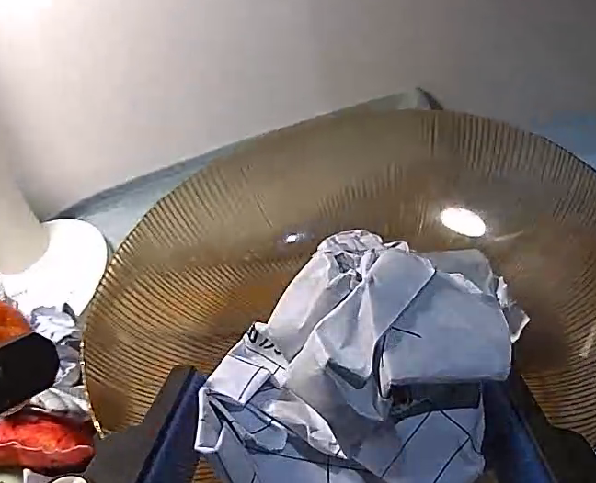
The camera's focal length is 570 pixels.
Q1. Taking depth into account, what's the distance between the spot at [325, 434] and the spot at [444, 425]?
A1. 23 mm

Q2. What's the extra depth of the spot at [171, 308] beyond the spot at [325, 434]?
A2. 210 mm

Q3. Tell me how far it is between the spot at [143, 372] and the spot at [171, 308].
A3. 52 mm

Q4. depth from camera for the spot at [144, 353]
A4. 284 mm

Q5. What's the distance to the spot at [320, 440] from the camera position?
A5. 105 mm

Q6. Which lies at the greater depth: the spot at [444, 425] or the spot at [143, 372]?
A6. the spot at [143, 372]

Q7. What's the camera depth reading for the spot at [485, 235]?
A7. 320 mm

